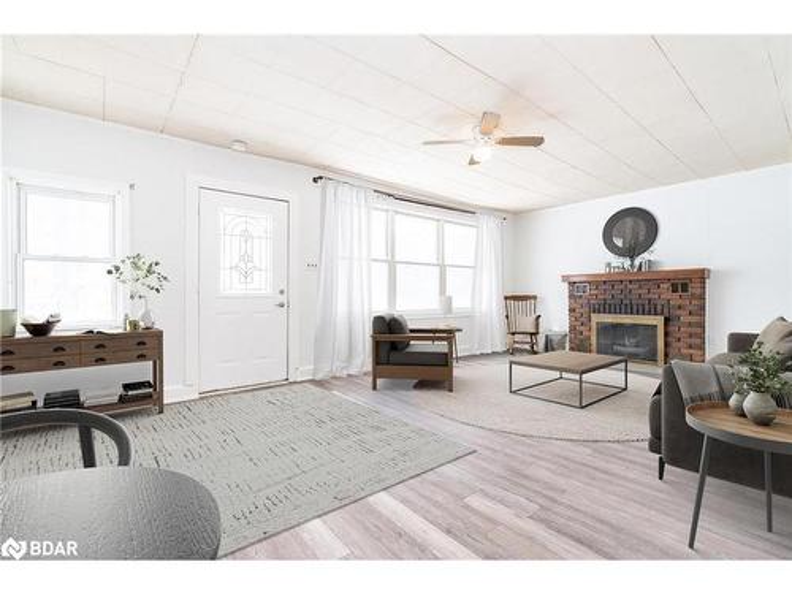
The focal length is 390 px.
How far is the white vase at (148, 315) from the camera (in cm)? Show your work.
Endpoints: (144, 298), (149, 328)
Physical size ≈ 26.5 cm
Size in pixels = √((149 - 144)² + (328 - 298)²) = 30 px
Depth = focal length × physical size / size in pixels = 390 × 26.5 / 30 = 344.5 cm
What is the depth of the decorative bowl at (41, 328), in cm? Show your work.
Endpoints: (22, 326), (56, 324)
Physical size ≈ 24.9 cm
Size in pixels = √((56 - 22)² + (326 - 324)²) = 34 px
Depth = focal length × physical size / size in pixels = 390 × 24.9 / 34 = 285.6 cm
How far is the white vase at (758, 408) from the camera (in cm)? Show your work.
Endpoints: (742, 408), (778, 408)
Physical size ≈ 13.2 cm
Size in pixels = 778 - 742 = 36 px
Depth = focal length × physical size / size in pixels = 390 × 13.2 / 36 = 143.0 cm
